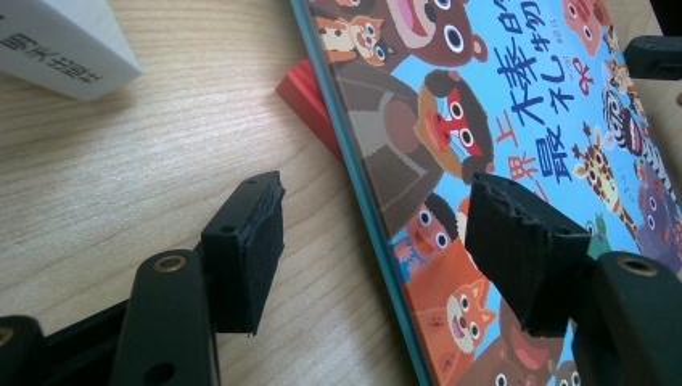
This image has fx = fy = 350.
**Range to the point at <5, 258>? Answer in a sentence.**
The estimated depth of the point at <5, 258> from the camera is 74 mm.

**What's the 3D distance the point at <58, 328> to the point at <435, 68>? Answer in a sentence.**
The distance of the point at <58, 328> from the point at <435, 68> is about 136 mm.

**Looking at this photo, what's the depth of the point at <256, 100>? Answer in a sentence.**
From the lens, the point at <256, 100> is about 112 mm away.

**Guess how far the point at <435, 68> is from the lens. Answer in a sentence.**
In this image, the depth of the point at <435, 68> is roughly 131 mm.

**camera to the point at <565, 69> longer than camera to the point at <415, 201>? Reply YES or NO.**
YES

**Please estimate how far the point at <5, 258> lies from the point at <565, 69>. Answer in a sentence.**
Taking depth into account, the point at <5, 258> and the point at <565, 69> are 241 mm apart.

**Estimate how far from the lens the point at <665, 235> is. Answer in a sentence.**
The camera sees the point at <665, 235> at a depth of 219 mm.

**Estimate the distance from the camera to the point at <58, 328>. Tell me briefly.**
The depth of the point at <58, 328> is 76 mm.

